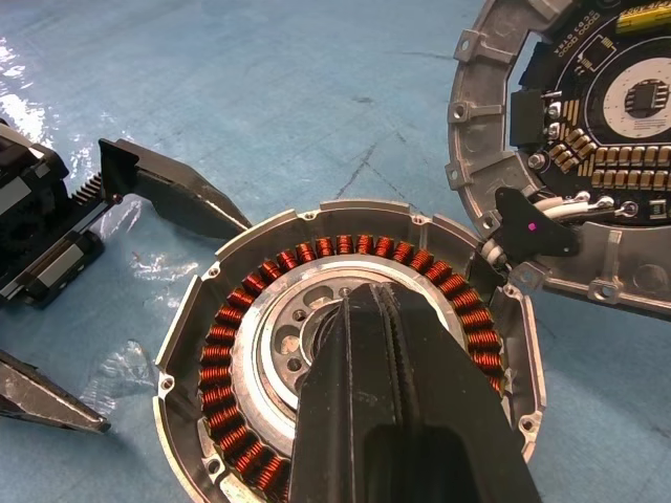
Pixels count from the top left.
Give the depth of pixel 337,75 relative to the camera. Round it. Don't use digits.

Twenty-five centimetres.

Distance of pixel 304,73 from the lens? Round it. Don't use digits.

Twenty-five centimetres.

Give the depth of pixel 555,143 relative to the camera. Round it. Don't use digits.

Ten centimetres.

